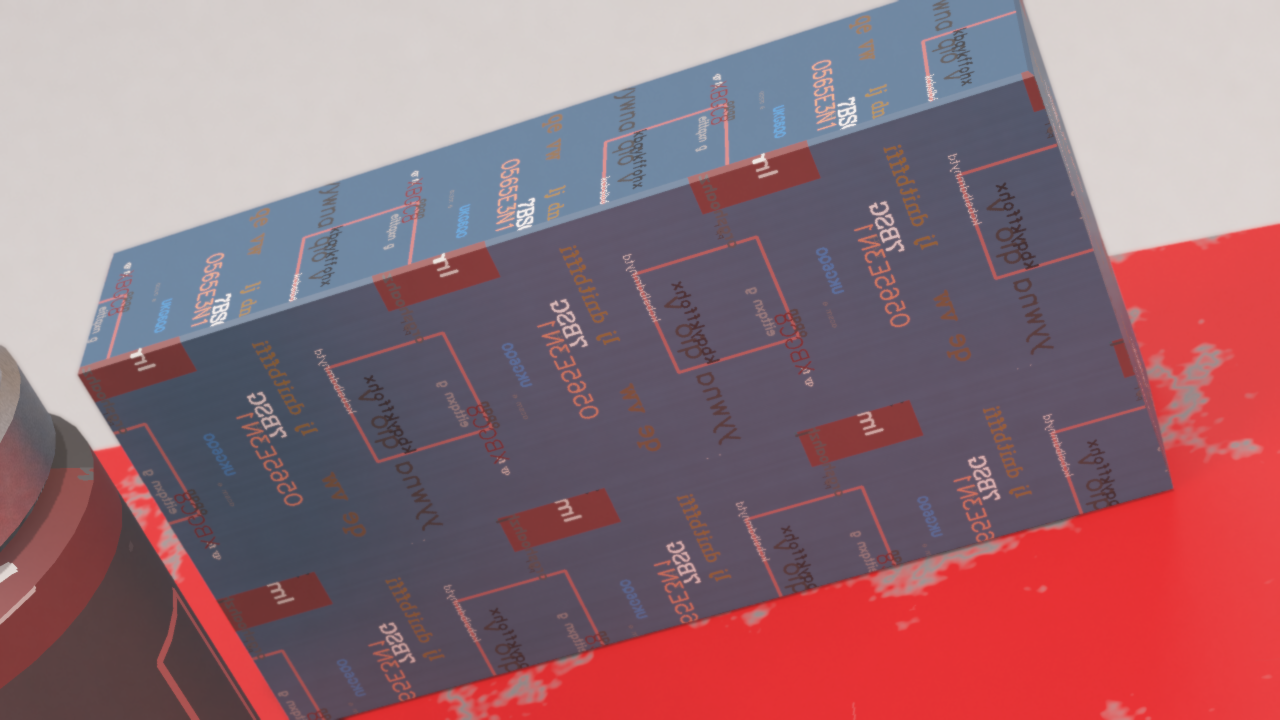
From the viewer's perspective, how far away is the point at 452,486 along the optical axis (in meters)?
0.493

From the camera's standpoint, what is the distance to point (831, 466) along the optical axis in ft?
1.606

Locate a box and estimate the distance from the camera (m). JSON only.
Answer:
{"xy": [635, 360], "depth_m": 0.476}

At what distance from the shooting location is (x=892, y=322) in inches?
18.54

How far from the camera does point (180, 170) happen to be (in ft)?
7.006

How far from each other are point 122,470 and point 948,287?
0.236 metres

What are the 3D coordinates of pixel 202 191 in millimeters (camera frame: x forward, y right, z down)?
(2094, -332, -128)

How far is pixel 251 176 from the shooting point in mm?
2084

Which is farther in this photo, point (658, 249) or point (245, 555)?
point (245, 555)

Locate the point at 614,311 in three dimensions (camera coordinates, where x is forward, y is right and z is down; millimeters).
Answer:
(470, -4, -8)

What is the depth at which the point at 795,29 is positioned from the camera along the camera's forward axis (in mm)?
1957

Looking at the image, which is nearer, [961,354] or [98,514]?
[98,514]

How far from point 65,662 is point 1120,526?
0.629ft

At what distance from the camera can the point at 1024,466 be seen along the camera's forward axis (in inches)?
19.26

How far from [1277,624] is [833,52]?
0.397ft

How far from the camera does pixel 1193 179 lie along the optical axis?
1641 millimetres

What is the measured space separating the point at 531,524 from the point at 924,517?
0.232 feet
